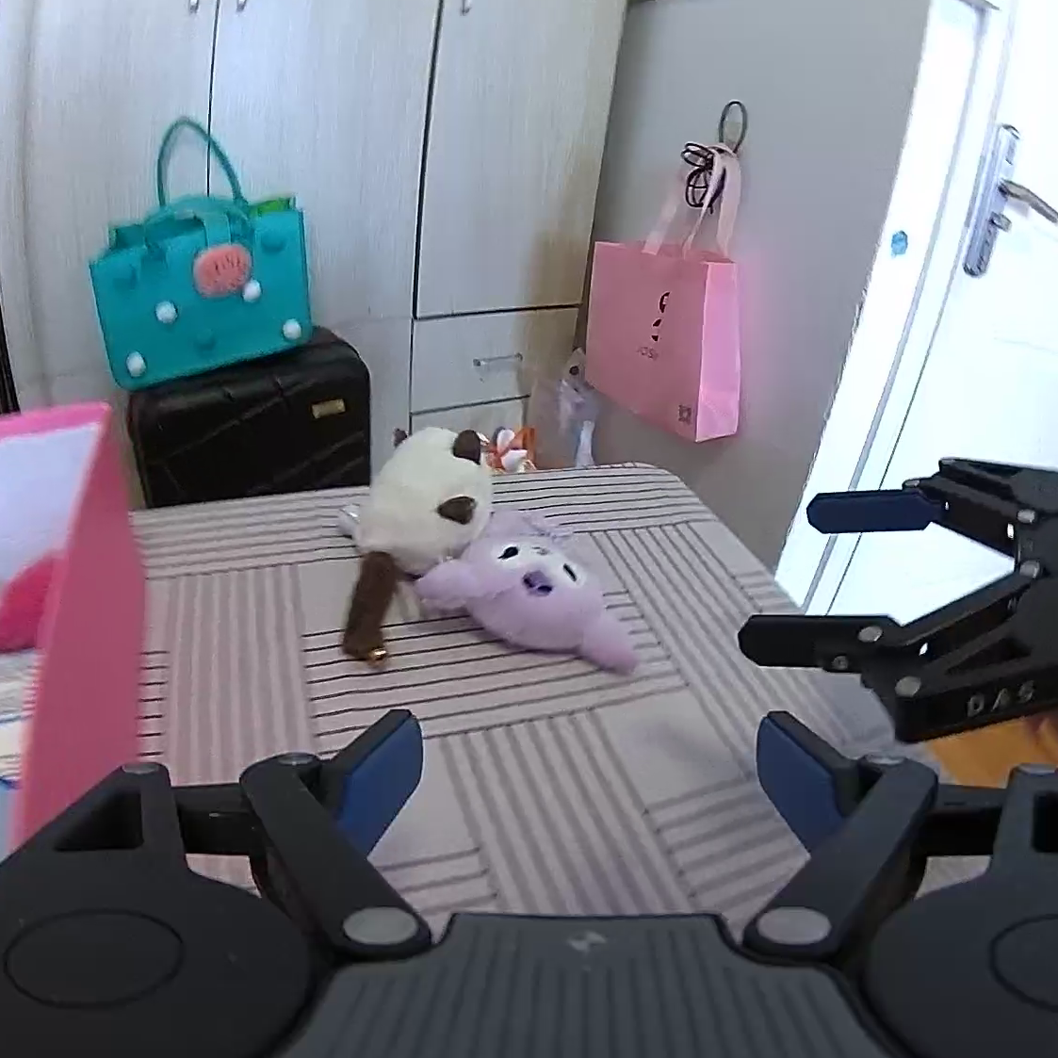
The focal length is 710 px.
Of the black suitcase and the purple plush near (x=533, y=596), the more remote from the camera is the black suitcase.
